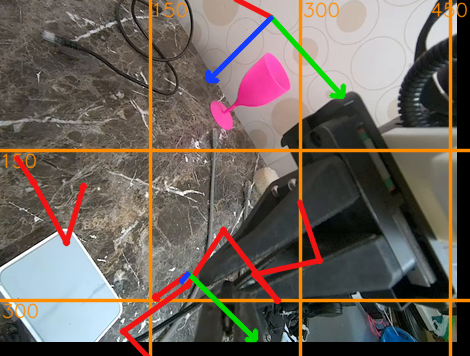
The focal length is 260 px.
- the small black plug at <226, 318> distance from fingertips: 0.4 inches.
